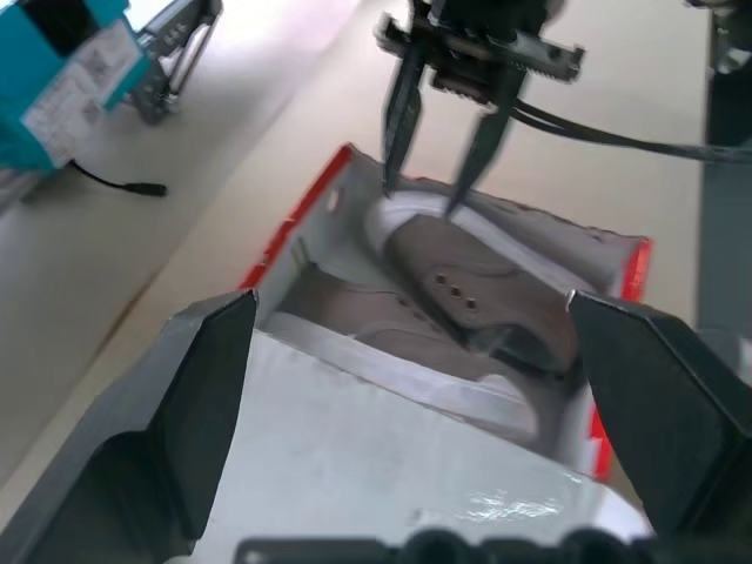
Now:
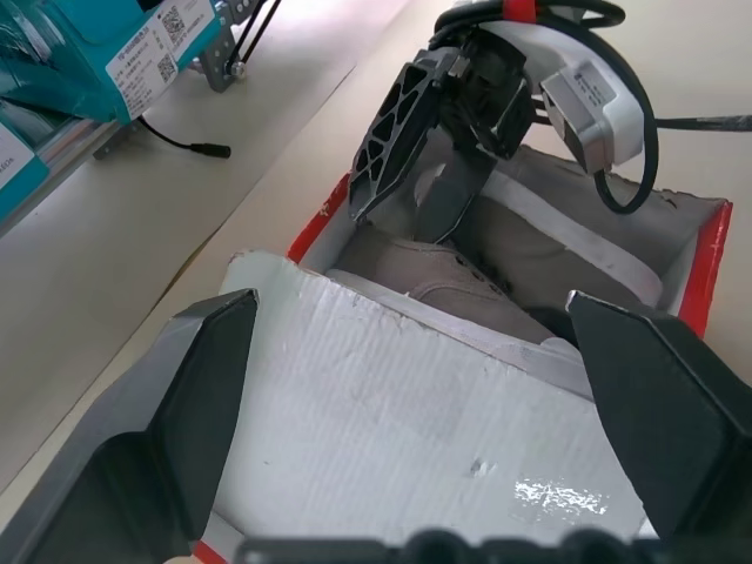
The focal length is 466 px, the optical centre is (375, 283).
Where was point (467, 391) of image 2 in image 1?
[405, 444]
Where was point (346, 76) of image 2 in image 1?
[283, 106]
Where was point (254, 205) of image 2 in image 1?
[194, 245]
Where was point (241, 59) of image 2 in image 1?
[174, 92]
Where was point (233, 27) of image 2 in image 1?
[163, 61]
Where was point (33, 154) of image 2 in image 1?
out of view
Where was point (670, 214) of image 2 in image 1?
[597, 249]
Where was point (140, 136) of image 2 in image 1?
[69, 177]
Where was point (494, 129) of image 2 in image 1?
moved
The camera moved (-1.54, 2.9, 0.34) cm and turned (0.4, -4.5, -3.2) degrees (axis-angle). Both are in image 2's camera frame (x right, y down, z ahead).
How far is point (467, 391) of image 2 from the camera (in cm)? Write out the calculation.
In image 1: (405, 444)
Lens distortion: small
Corrected for the turn = (405, 444) rotated by (-0.4, 4.5, 3.2) degrees = (433, 451)
Disparity in y = 451 - 391 = 60 px
Pixels from centre = 451 - 283 = 168 px
Depth = (focal length × move down - pixels from centre × move ahead) / disparity = (466 × 2.9 - 168 × 0.34) / 60 = (1351.4 - 57.12) / 60 = 1294.28 / 60 = 21.6 cm
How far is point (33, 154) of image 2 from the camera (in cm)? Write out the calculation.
In image 1: out of view, so can't triangulate
Estimated depth ≈ 30.2 cm
